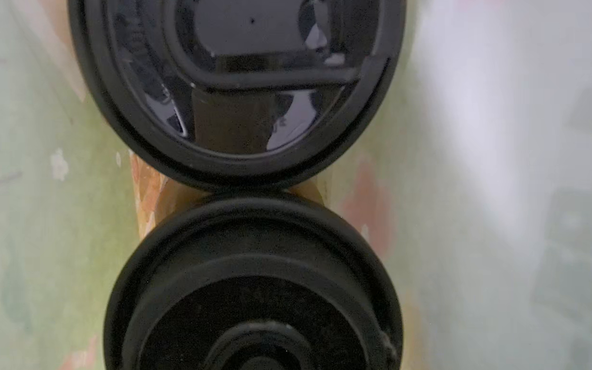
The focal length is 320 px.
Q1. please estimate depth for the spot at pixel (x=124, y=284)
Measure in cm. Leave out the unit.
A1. 9.1

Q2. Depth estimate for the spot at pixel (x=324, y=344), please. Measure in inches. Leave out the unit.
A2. 3.3

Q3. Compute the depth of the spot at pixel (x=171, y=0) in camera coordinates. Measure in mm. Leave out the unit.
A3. 67

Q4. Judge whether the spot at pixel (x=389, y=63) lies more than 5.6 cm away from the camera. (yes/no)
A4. Yes

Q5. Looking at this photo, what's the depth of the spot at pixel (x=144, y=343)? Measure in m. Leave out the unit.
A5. 0.077

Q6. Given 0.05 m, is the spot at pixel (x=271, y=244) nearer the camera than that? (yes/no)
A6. No

